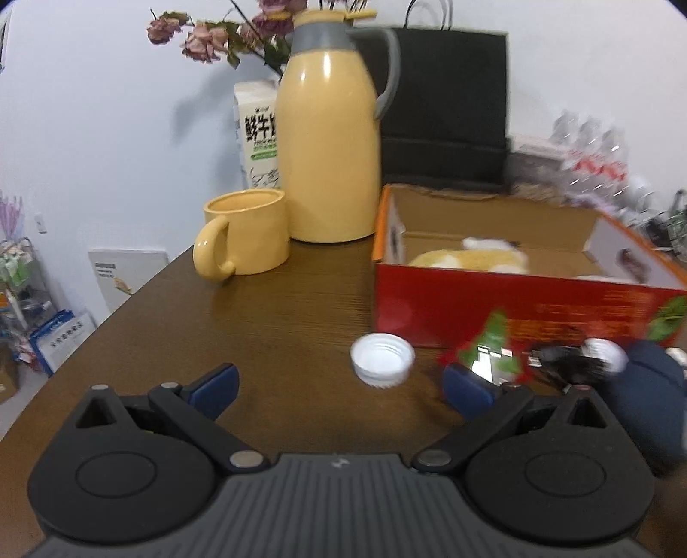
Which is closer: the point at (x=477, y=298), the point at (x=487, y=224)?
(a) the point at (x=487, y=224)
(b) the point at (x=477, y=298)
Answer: b
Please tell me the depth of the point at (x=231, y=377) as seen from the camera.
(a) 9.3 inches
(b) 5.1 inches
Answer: b
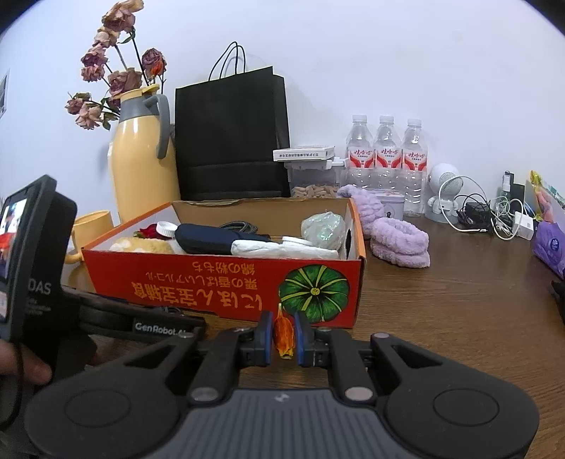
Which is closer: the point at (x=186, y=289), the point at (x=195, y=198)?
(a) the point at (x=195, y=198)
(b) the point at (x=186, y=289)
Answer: b
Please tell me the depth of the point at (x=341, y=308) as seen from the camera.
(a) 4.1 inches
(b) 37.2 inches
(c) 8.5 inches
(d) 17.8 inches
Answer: c
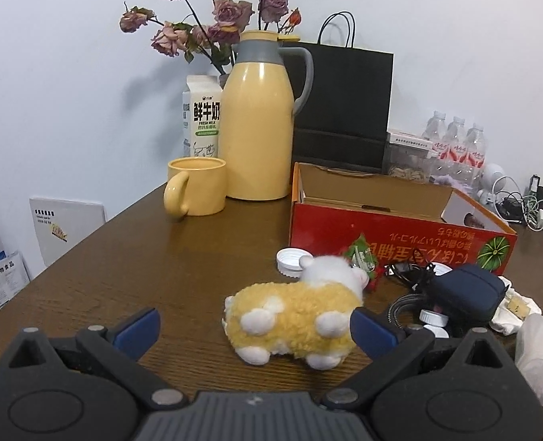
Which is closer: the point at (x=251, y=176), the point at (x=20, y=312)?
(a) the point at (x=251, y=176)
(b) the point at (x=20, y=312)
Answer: b
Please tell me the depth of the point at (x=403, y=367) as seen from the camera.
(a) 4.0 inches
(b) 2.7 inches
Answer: b
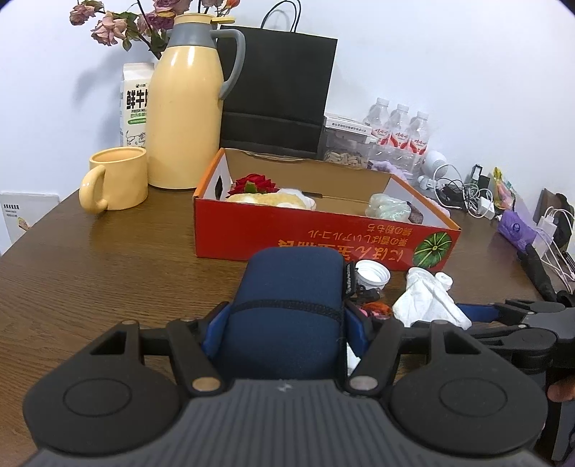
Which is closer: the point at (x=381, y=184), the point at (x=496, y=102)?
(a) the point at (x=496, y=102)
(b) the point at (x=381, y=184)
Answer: b
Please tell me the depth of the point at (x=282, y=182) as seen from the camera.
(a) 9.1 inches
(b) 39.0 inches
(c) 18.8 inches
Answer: c
